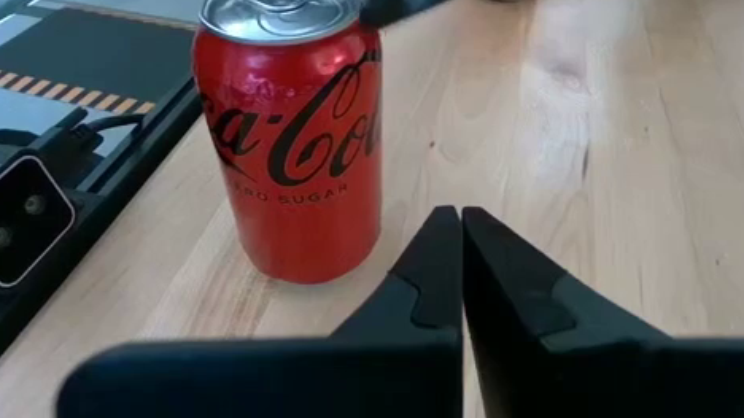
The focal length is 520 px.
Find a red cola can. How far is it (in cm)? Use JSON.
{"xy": [288, 54], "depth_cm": 15.3}
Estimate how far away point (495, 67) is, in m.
0.359
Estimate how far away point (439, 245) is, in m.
0.083
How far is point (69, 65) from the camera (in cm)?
165.5
